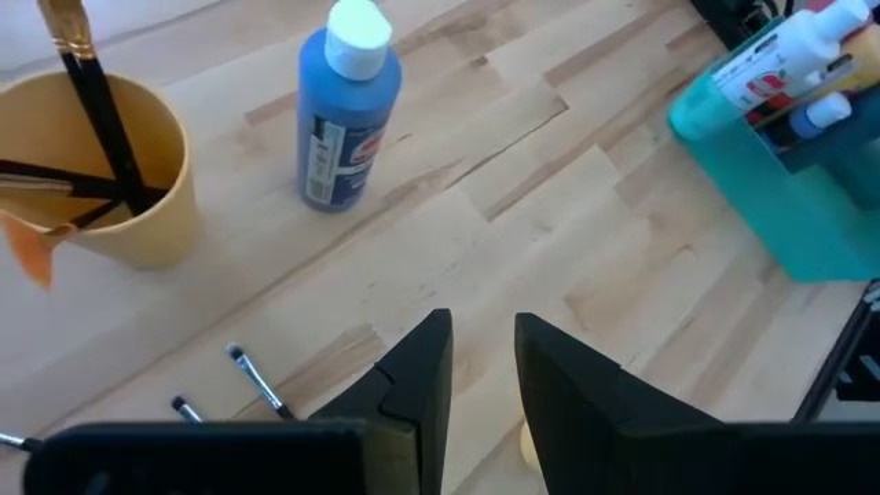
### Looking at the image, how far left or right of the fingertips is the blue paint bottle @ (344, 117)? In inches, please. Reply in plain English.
Taken left-right from the claw, the blue paint bottle @ (344, 117) is located 2.4 in to the left.

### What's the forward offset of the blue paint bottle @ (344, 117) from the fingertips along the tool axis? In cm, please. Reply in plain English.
Along the gripper's pointing direction, the blue paint bottle @ (344, 117) lies ahead of the fingertips by 13.2 cm.

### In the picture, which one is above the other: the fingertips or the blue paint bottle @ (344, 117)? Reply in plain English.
In the picture, the blue paint bottle @ (344, 117) is above the fingertips.

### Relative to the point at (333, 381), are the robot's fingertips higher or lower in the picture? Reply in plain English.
In the picture, the robot's fingertips appear higher than the point at (333, 381).

